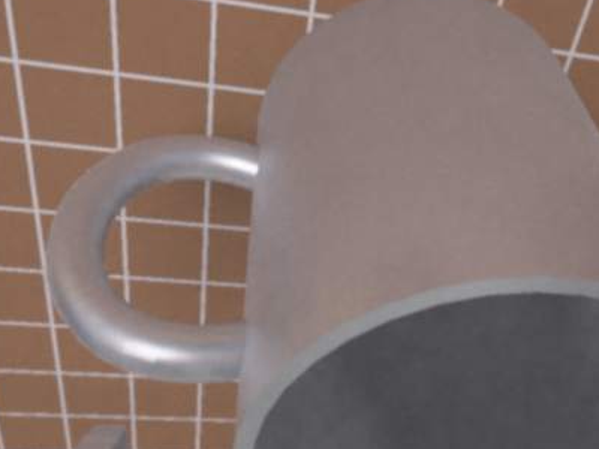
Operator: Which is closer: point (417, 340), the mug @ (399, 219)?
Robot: mug @ (399, 219)
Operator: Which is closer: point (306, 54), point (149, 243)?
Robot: point (306, 54)
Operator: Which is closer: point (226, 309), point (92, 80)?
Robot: point (92, 80)
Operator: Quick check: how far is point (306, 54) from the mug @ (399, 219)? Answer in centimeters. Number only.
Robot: 7.5
